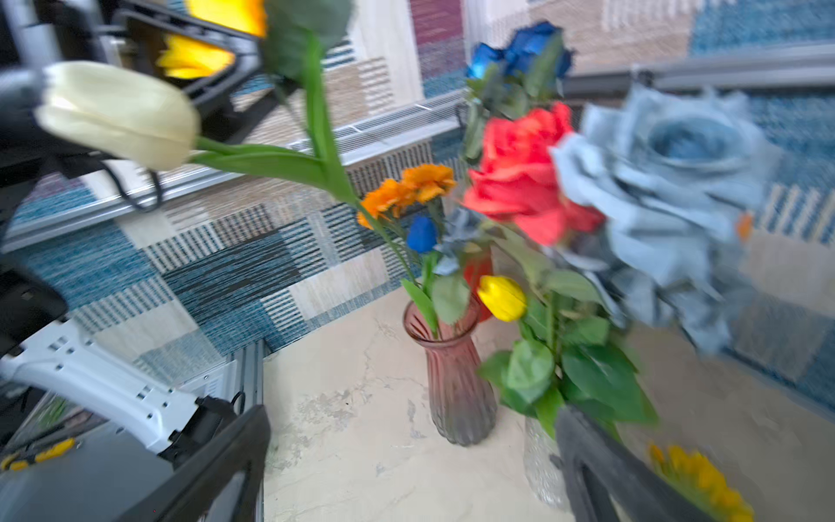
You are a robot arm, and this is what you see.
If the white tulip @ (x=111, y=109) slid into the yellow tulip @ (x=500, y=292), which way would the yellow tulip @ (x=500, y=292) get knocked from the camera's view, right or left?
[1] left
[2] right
2
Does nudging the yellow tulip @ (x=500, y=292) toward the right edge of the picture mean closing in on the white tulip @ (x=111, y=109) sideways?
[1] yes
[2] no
2
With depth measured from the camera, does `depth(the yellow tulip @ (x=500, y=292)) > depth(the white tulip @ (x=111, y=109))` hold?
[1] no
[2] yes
2
